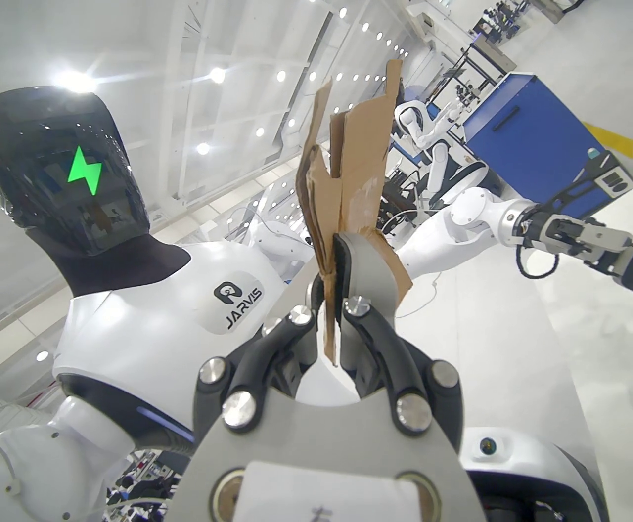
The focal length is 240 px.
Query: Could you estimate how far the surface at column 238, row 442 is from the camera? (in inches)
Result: 2.0 inches
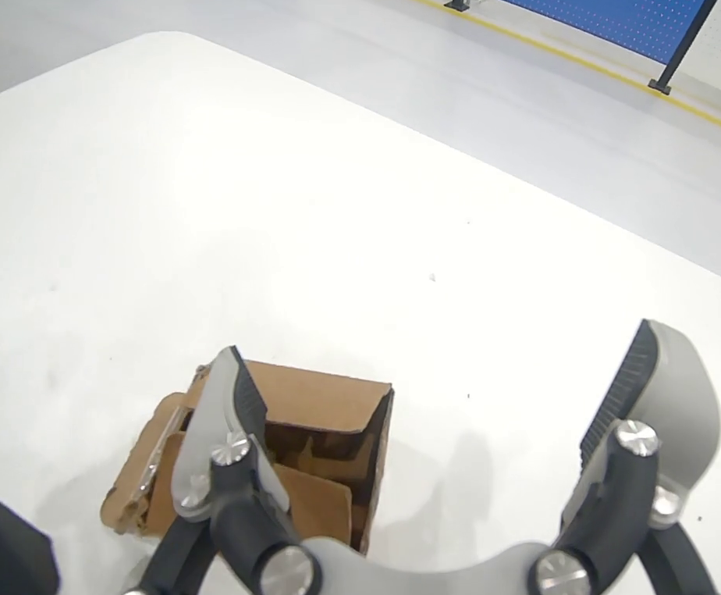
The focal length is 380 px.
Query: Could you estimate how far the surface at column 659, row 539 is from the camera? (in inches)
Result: 2.5 inches
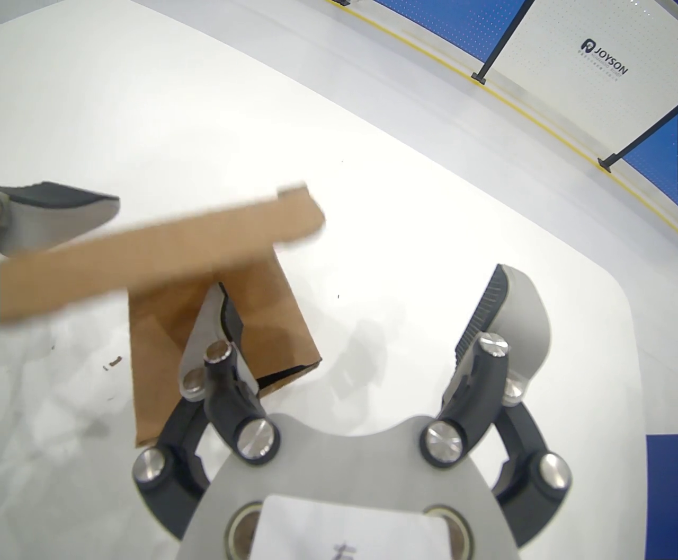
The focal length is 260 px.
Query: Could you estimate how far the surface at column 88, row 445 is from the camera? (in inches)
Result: 5.3 inches
